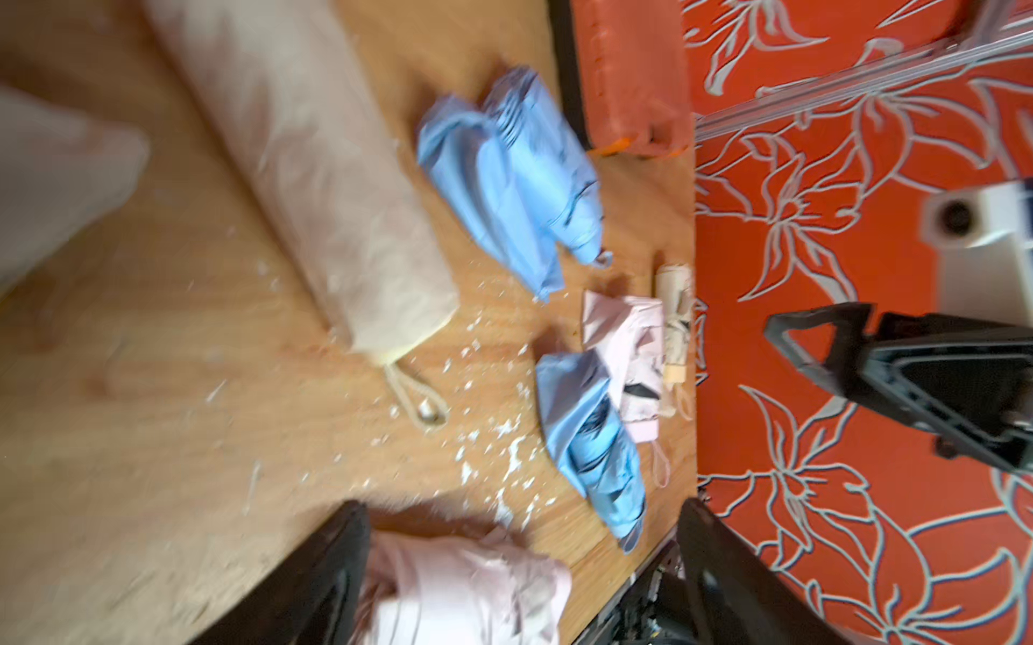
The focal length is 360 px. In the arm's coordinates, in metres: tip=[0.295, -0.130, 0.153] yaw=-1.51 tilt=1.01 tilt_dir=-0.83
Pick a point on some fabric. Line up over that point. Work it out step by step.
Fabric: at (589, 444)
Going straight down, the gripper lands at: (310, 437)
Error right in the picture ~ 0.212 m
Error up in the picture ~ -0.037 m
Picture right, in the arm's axes = (cos(yaw), sin(yaw)) = (cos(-1.51), sin(-1.51)) = (0.061, -0.998)
Picture up, in the arm's axes = (-sin(yaw), cos(yaw)) = (0.998, 0.061)
Move = error right * picture right + error up * picture up = 0.212 * (0.061, -0.998) + (-0.037) * (0.998, 0.061) = (-0.024, -0.214) m
New position = tip + move = (0.295, -0.130) + (-0.024, -0.214) = (0.271, -0.344) m
Length of the move = sqrt((-0.024)**2 + (-0.214)**2) = 0.215 m
Lined up before the move (within 0.02 m)? 0.215 >= 0.02, so no
